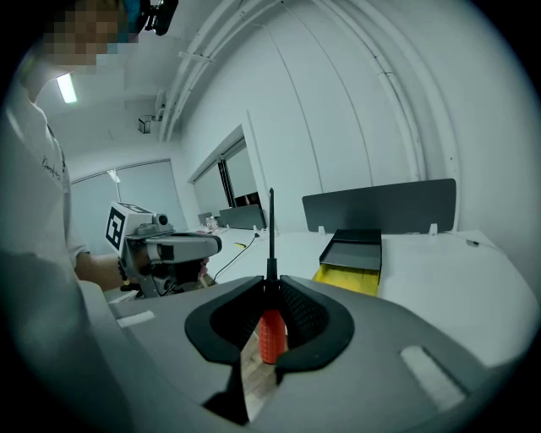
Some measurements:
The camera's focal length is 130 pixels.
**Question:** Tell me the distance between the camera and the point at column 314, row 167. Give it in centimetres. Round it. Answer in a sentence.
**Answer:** As far as I can tell, the point at column 314, row 167 is 77 cm from the camera.

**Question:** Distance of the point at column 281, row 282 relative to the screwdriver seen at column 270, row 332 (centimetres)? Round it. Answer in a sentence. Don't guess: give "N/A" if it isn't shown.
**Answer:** The distance from the screwdriver seen at column 270, row 332 to the point at column 281, row 282 is 6 cm.

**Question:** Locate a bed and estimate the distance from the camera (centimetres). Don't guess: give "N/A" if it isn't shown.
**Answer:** N/A

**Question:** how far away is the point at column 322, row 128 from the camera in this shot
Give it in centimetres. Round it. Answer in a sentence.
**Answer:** As far as I can tell, the point at column 322, row 128 is 66 cm from the camera.

